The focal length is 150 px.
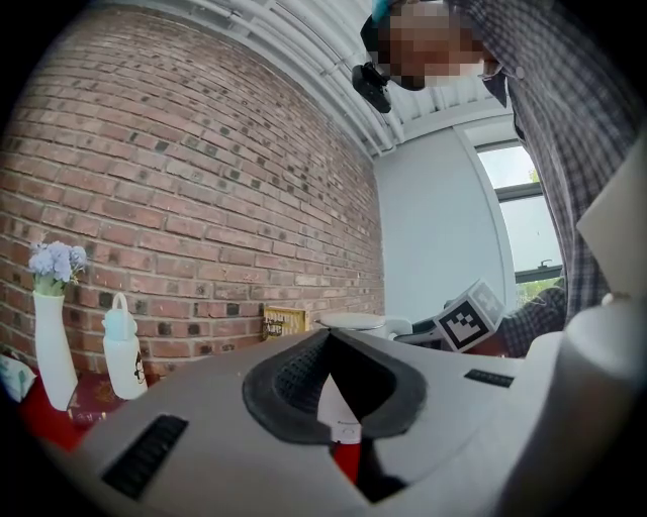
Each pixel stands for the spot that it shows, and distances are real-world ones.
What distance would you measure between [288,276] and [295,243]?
14.8 cm

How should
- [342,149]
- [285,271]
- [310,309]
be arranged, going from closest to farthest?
[285,271] < [310,309] < [342,149]

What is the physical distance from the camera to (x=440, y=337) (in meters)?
0.201

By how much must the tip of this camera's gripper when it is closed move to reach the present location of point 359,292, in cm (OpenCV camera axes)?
(22.6, 20.2, 93.4)

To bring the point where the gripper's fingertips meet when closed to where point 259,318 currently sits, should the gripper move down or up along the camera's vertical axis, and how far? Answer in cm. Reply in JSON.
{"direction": "down", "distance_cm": 17.1}

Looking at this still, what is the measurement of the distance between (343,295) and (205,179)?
858 mm

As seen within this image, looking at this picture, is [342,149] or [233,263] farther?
[342,149]

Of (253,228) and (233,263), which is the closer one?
(233,263)

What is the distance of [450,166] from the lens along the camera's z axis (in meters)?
1.138

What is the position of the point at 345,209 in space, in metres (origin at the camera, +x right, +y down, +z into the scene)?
(0.132, -0.324, 1.024)

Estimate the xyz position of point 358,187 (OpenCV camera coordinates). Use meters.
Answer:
(0.278, -0.597, 1.237)

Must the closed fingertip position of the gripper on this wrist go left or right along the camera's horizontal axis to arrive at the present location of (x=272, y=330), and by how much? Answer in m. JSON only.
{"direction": "left", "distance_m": 0.192}

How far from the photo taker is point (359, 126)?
1.175 m

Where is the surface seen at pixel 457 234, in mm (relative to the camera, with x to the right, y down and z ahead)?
(1136, -186, 1075)

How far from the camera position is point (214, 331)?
378 millimetres

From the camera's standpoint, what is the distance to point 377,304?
4.161ft

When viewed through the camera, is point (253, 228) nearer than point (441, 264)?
Yes

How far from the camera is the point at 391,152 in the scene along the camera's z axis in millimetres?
1579

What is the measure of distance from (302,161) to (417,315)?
4.900 ft

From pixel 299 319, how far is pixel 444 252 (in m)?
1.325

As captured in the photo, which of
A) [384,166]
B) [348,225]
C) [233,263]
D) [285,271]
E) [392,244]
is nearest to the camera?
[233,263]

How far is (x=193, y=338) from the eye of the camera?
0.327m

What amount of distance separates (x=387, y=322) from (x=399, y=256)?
127.1 centimetres

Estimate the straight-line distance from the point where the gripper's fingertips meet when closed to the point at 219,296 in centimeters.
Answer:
45.7

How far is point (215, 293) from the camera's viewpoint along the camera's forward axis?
1.317 feet

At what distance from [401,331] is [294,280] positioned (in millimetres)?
469

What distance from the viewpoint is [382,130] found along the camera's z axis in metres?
1.180
